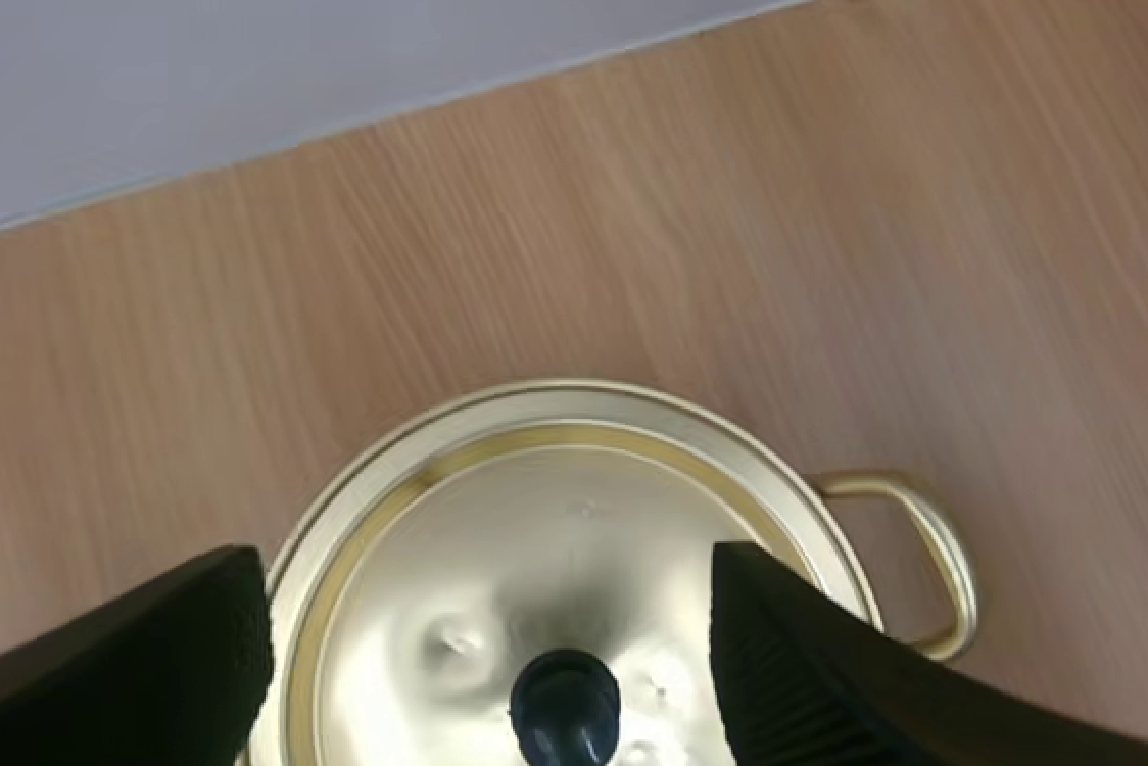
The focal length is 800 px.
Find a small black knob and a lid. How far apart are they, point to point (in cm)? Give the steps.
Small black knob: at (566, 691), depth ≈ 17.0 cm
Lid: at (493, 691), depth ≈ 18.5 cm
Offset in the image plane ≈ 1.8 cm
Depth offset = 18.5 - 17.0 = 1.5 cm
Distance = √(offset in the image plane² + depth offset²) = √(1.8² + 1.5²) = 2.3 cm
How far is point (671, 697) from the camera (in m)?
0.188
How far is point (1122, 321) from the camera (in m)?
0.289
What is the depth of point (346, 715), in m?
0.185
